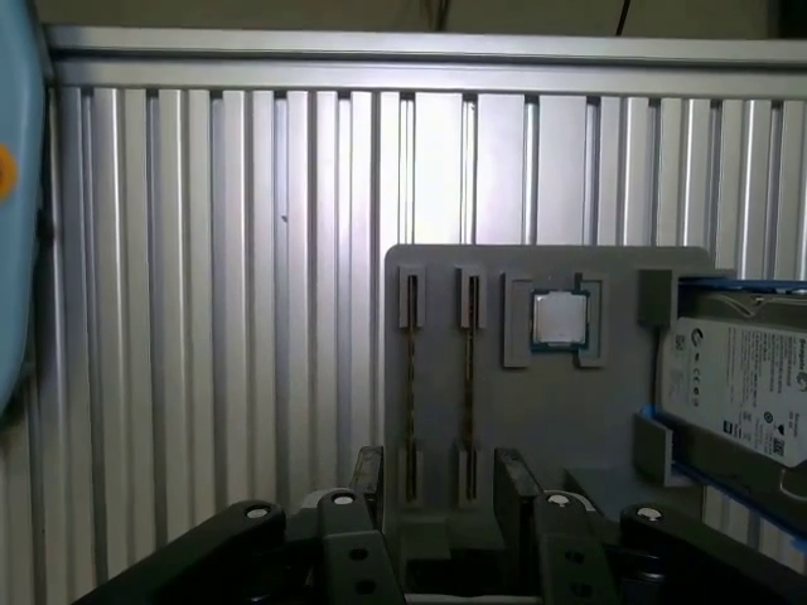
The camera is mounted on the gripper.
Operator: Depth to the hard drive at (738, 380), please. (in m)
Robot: 0.240 metres.
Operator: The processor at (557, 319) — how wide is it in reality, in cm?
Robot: 3.4 centimetres.
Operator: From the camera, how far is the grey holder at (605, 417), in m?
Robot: 0.316 metres.
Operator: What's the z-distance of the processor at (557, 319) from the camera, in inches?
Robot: 11.9 inches.
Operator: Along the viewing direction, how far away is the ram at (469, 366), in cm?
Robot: 31.0 centimetres.
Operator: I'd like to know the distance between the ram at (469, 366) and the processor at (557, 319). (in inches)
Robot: 2.4 inches.
